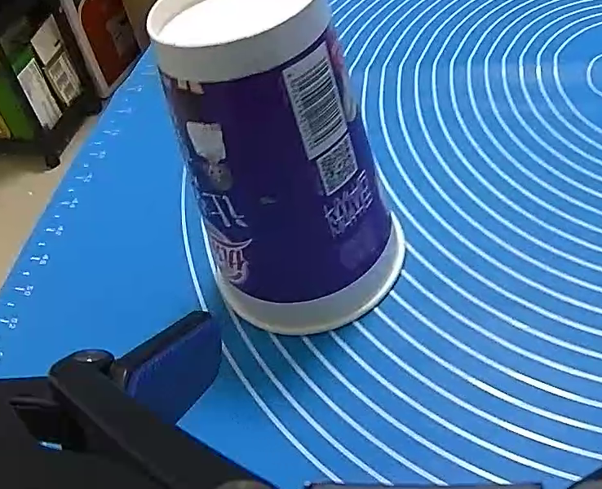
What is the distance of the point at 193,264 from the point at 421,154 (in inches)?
4.77

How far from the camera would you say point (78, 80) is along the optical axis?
1.172 m

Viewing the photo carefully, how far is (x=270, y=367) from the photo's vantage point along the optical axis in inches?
9.27

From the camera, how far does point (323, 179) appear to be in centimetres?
19.4

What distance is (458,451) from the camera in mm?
196

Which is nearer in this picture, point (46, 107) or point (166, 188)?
point (166, 188)

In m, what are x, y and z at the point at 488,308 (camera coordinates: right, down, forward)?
(0.072, 0.026, 0.229)

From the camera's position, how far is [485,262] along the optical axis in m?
0.242

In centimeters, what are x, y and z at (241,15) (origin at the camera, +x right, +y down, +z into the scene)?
(-1.8, -6.4, 16.4)

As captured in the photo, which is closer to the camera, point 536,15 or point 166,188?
point 166,188

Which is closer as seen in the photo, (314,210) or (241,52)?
(241,52)

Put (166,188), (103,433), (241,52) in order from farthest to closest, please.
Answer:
(166,188)
(241,52)
(103,433)

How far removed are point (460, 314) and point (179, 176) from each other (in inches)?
6.56

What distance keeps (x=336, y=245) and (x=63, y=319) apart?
0.145 m

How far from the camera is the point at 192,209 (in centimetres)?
30.0

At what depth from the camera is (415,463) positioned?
0.197 meters

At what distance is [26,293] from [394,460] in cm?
19.8

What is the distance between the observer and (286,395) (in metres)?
0.225

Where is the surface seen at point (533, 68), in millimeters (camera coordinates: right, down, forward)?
(129, -98, 314)

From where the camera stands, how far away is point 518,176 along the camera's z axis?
268mm

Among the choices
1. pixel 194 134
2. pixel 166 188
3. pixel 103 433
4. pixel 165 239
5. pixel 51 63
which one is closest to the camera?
pixel 103 433

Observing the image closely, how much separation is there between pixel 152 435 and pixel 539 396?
0.162m

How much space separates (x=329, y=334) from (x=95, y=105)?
112.7 centimetres
